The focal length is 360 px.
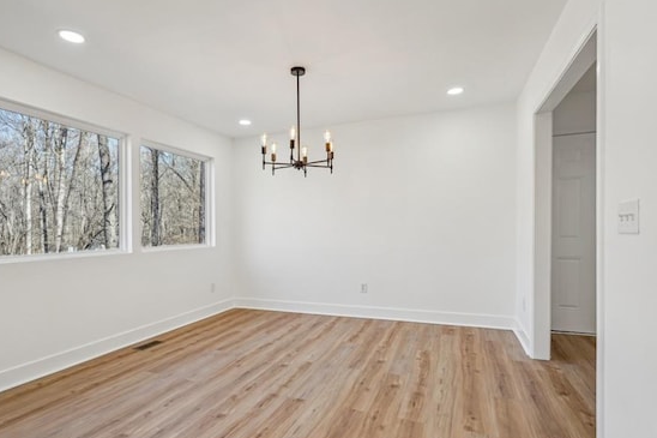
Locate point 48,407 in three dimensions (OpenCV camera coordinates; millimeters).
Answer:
(-1882, 1261, 2357)

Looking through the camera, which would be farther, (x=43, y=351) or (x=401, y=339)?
(x=401, y=339)

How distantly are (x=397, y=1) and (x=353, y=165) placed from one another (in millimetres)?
2714

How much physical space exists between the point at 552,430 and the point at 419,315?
2.37 metres

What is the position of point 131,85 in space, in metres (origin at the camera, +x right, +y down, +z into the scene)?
(-1.89, -1.28, 3.35)

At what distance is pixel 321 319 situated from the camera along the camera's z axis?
4.67 metres

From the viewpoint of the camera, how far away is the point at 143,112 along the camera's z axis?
3852mm

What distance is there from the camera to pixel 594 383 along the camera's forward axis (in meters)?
2.84

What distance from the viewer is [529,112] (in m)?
3.42

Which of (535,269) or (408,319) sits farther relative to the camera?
(408,319)

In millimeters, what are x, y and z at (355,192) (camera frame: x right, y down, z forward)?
(345, -353, 4806)

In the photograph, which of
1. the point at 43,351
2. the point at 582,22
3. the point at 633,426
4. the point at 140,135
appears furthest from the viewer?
the point at 140,135

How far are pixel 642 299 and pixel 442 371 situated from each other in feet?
6.27

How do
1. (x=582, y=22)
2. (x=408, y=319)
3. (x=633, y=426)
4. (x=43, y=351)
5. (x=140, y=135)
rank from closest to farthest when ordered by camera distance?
(x=633, y=426)
(x=582, y=22)
(x=43, y=351)
(x=140, y=135)
(x=408, y=319)

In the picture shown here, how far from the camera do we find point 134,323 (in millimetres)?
3713

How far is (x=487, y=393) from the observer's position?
266 centimetres

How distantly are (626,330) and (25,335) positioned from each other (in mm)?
3802

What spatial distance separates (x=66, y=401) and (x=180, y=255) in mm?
2095

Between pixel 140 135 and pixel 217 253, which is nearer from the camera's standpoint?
pixel 140 135

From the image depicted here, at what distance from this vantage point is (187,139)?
4.53 meters

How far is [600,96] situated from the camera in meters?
1.75

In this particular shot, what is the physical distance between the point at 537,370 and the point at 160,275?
3829 millimetres

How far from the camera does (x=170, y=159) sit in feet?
14.6
